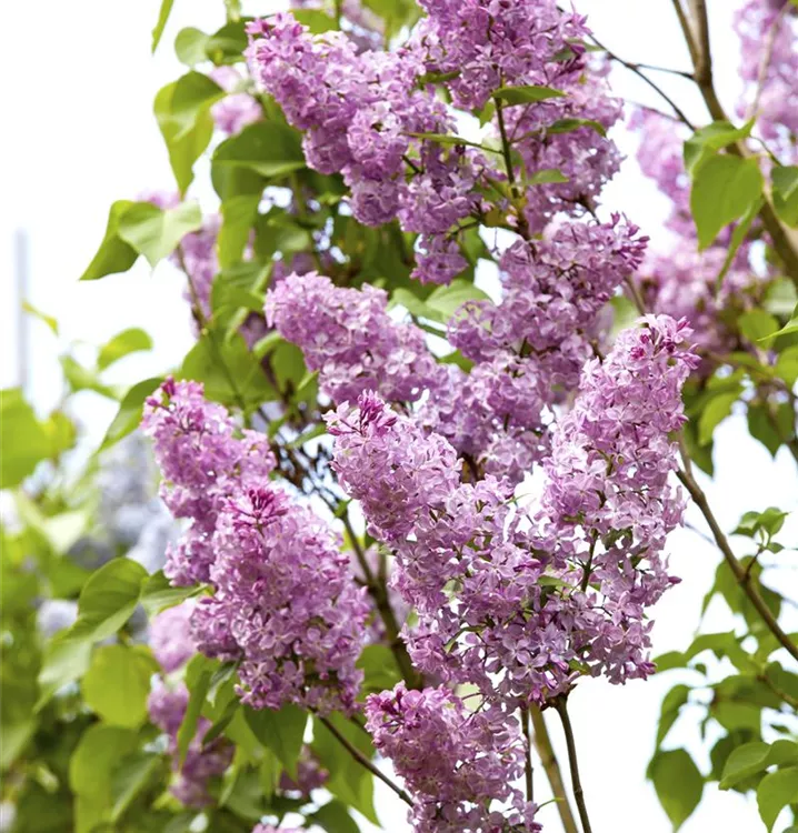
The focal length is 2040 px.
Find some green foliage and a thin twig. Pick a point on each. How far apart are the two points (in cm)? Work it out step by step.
Green foliage: pixel (722, 193), depth: about 100.8 cm
Thin twig: pixel (647, 81), depth: about 104.4 cm
Gap across the image: about 7.0 cm
Depth gap = 104.4 - 100.8 = 3.6 cm
Straight-line distance = sqrt(gap across the image^2 + depth gap^2) = sqrt(7.0^2 + 3.6^2) = 7.9 cm
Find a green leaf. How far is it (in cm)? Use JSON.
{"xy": [185, 127], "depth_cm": 109.5}
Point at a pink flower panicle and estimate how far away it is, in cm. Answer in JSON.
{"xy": [256, 559], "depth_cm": 84.7}
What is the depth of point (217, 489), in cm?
90.7
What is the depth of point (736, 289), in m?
1.315
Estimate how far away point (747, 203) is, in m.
1.013
